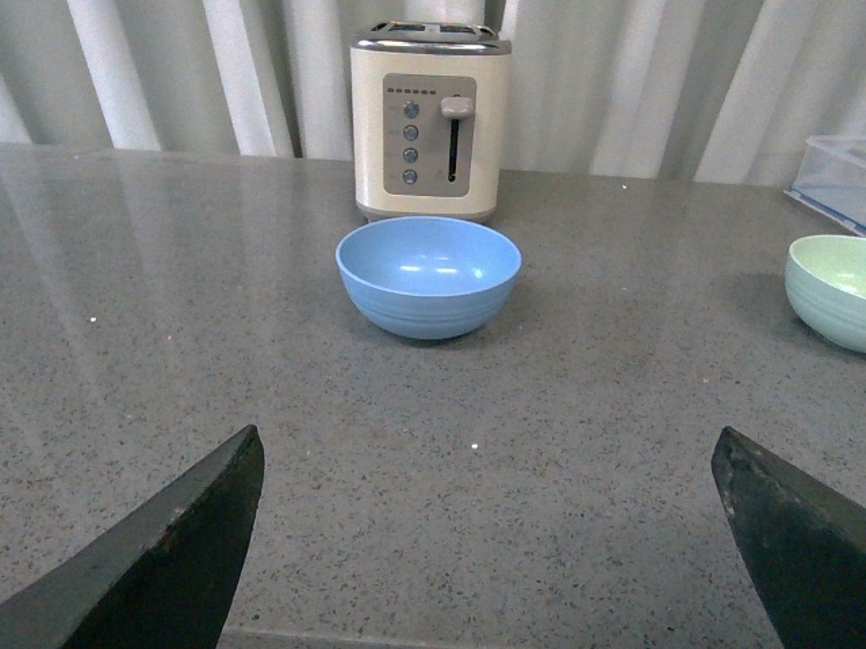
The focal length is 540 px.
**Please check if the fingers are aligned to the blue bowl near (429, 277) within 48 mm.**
no

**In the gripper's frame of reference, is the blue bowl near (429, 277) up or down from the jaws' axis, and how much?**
The up/down move of the end effector in its own frame that lines it up with the blue bowl near (429, 277) is 119 mm down.

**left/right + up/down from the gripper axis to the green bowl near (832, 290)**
The gripper should go 276 mm right and 94 mm down.

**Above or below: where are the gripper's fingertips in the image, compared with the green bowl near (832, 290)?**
The gripper's fingertips appear below the green bowl near (832, 290) in the image.

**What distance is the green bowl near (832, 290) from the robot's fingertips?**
Estimated at 395 mm.

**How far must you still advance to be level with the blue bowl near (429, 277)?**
Something like 341 mm.

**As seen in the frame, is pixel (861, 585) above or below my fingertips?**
In the frame, pixel (861, 585) is below the fingertips.

